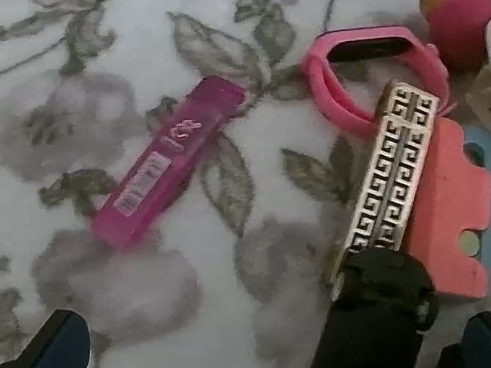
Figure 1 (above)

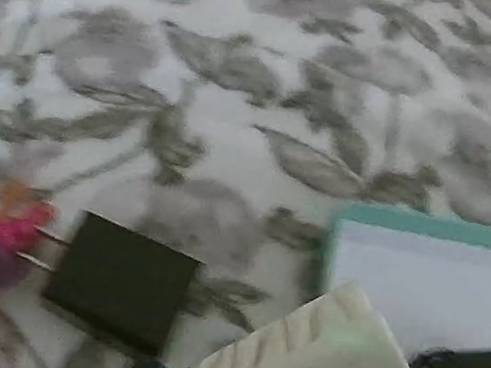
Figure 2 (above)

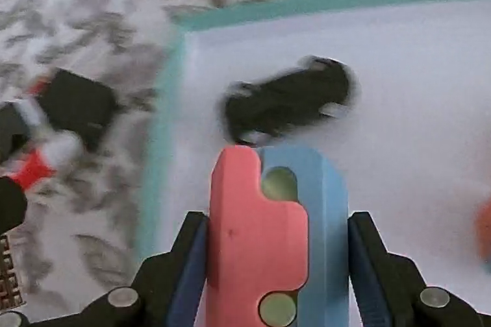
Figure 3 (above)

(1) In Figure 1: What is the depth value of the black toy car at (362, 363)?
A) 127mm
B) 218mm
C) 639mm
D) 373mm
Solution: A
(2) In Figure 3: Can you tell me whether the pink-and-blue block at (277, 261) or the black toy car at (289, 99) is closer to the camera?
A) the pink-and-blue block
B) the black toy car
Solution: A
